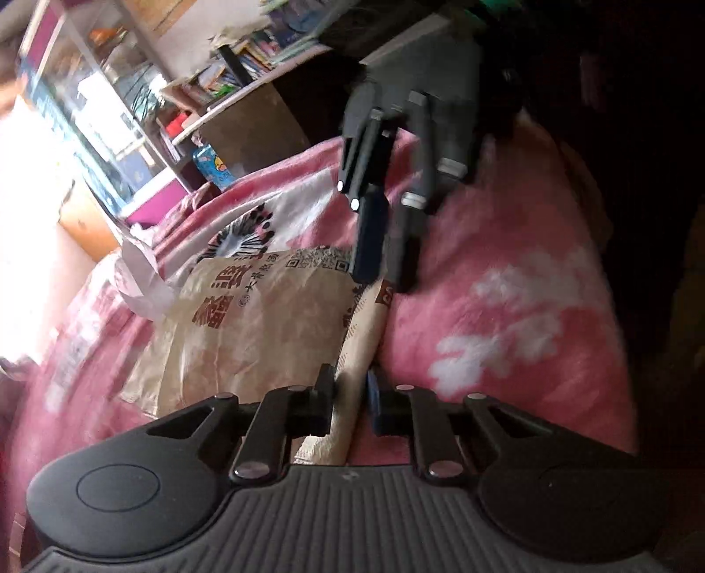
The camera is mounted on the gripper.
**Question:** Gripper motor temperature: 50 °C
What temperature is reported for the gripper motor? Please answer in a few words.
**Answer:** 50 °C

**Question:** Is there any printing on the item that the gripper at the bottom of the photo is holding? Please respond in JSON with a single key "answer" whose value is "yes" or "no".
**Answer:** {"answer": "yes"}

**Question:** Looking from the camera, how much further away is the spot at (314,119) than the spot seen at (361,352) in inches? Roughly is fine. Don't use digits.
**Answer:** thirty-one inches

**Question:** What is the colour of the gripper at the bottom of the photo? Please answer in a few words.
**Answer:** Black or dark grey

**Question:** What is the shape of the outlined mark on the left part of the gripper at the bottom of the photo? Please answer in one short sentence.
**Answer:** The outlined mark is oval.

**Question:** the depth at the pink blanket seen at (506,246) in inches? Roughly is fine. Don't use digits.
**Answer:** six inches

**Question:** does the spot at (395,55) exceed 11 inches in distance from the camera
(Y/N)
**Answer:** N

